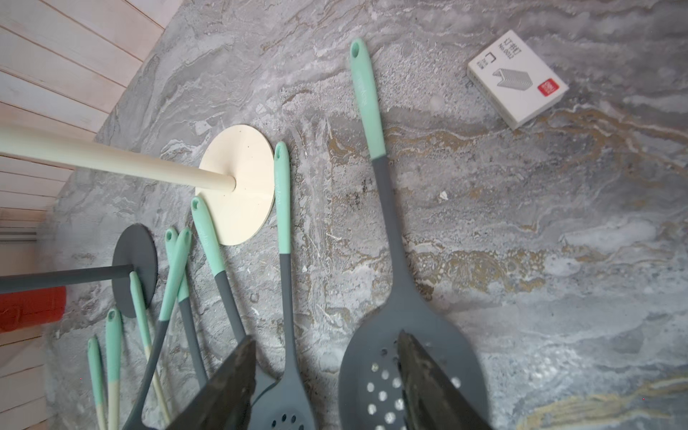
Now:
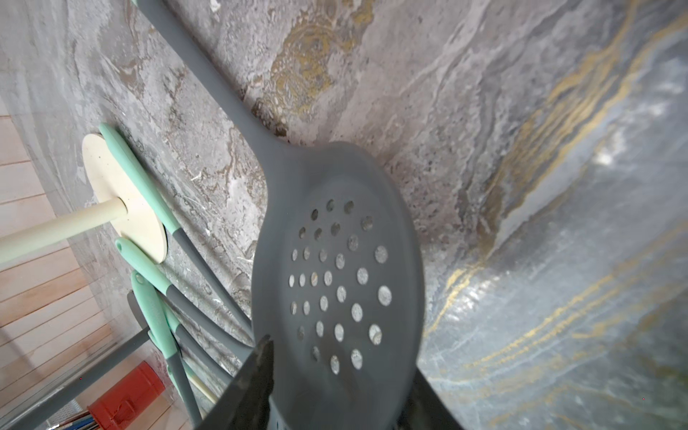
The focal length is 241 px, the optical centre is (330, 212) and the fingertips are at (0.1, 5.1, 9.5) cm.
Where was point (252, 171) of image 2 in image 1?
[388, 276]
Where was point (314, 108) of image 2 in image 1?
[465, 291]
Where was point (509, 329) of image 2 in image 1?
out of view
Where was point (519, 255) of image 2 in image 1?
out of view
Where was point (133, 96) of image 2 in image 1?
[328, 157]
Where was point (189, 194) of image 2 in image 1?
[314, 237]
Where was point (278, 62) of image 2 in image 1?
[461, 253]
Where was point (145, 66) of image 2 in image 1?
[359, 160]
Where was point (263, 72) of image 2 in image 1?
[447, 247]
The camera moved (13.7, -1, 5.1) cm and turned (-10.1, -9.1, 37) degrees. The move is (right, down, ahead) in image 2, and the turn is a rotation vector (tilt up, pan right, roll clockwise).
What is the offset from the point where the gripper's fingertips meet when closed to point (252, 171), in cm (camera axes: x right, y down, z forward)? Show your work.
Same point in image 1: (388, 276)
Lens distortion: small
Corrected for the turn = (388, 276) rotated by (10.1, 9.1, -37) degrees = (442, 176)
Parallax in x = 442 - 252 = 190 px
Pixels from centre = 442 - 330 = 112 px
Depth = (focal length * move right - pixels from centre * move ahead) / parallax = (241 * 13.7 - 112 * 5.1) / 190 = (3301.7 - 571.2) / 190 = 2730.5 / 190 = 14.4 cm
Right of the camera ≈ -4.6 cm
Down from the camera ≈ -2.3 cm
From the fingertips = (right, down, depth) - fingertips = (-4.6, -2.3, 14.4) - (0.1, 5.1, 9.5) = (-4.7, -7.4, 4.9) cm
Would the fingertips close on that exact spot? no
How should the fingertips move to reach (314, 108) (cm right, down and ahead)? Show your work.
Same point in image 1: (465, 291)
Lens distortion: small
Corrected for the turn = (465, 291) rotated by (10.1, 9.1, -37) degrees = (527, 137)
Parallax in x = 527 - 314 = 213 px
Pixels from centre = 527 - 330 = 197 px
Depth = (focal length * move right - pixels from centre * move ahead) / parallax = (241 * 13.7 - 197 * 5.1) / 213 = (3301.7 - 1004.7) / 213 = 2297 / 213 = 10.8 cm
Right of the camera ≈ -0.7 cm
Down from the camera ≈ -4.3 cm
From the fingertips = (right, down, depth) - fingertips = (-0.7, -4.3, 10.8) - (0.1, 5.1, 9.5) = (-0.8, -9.4, 1.3) cm
Would the fingertips close on that exact spot? no
